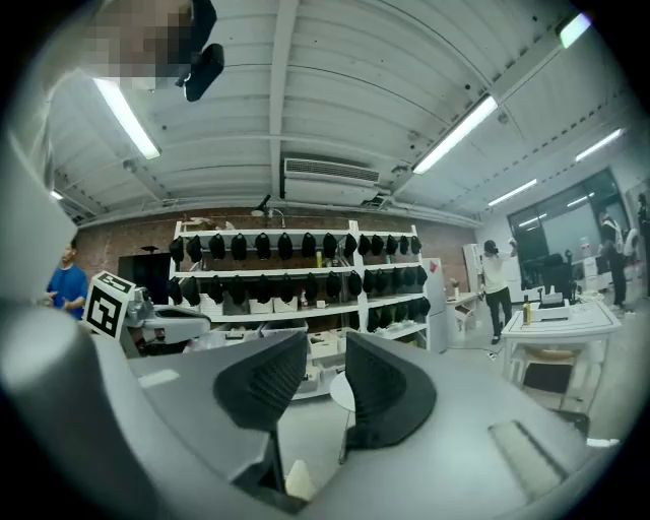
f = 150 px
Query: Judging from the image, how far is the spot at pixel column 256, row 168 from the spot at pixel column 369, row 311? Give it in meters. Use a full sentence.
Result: The spot at pixel column 369, row 311 lies at a distance from the spot at pixel column 256, row 168 of about 2.337 m.
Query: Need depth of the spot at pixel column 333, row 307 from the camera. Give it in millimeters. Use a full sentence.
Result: The distance from the camera to the spot at pixel column 333, row 307 is 1598 mm.
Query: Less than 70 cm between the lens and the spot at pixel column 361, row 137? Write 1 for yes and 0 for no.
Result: 0
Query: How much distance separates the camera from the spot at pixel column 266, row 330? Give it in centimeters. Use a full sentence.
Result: From where the picture was taken, the spot at pixel column 266, row 330 is about 123.9 cm away.
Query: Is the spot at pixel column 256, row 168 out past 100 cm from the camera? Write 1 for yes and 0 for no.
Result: 1
